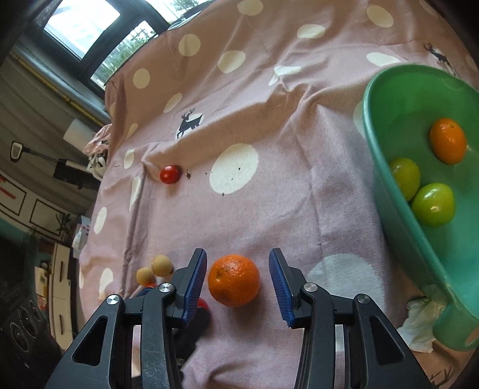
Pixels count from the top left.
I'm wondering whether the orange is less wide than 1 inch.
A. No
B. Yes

A. No

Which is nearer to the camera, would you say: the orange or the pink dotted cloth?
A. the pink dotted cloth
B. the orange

B. the orange

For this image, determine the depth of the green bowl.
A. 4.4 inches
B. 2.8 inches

B. 2.8 inches

